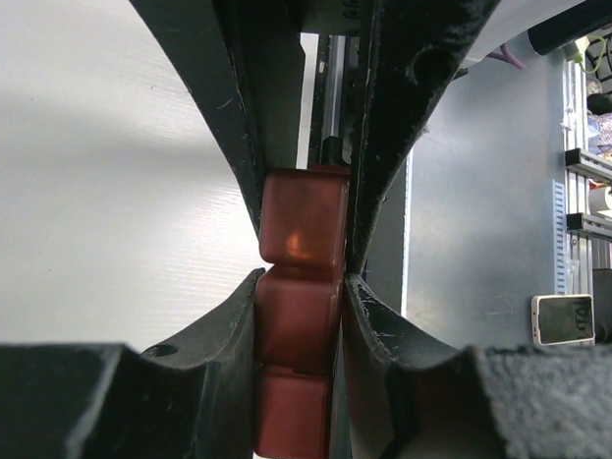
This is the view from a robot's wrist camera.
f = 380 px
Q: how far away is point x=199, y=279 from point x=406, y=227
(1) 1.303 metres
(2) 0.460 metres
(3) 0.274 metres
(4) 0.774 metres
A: 3
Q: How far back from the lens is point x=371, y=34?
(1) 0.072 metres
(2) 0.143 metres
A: 1
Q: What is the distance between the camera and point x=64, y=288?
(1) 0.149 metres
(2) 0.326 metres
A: 2
